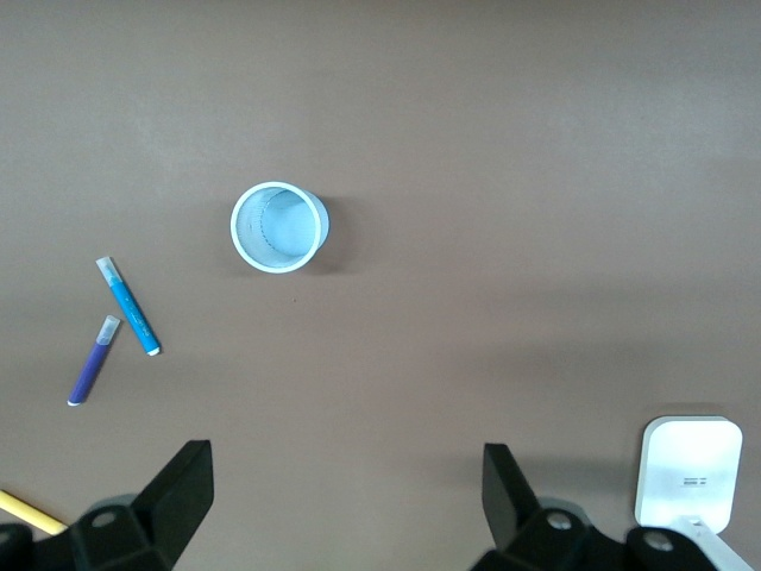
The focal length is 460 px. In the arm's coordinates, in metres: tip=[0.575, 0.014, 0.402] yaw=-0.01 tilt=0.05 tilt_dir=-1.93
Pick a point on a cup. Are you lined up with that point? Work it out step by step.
Cup: pixel (278, 220)
Going straight down, the gripper lands at: (377, 282)
Error right in the picture: about -0.116 m
Error up in the picture: about 0.076 m
Picture right, in the arm's axes = (cos(yaw), sin(yaw)) = (cos(-0.01), sin(-0.01)) = (1.000, -0.010)
Picture up, in the arm's axes = (-sin(yaw), cos(yaw)) = (0.010, 1.000)
Move = error right * picture right + error up * picture up = -0.116 * (1.000, -0.010) + 0.076 * (0.010, 1.000) = (-0.115, 0.077) m
Goal = tip + move = (0.575, 0.014) + (-0.115, 0.077) = (0.460, 0.091) m
Distance to move = sqrt((-0.115)^2 + 0.077^2) = 0.138 m
Lined up (within 0.02 m)? 0.138 >= 0.02, so no
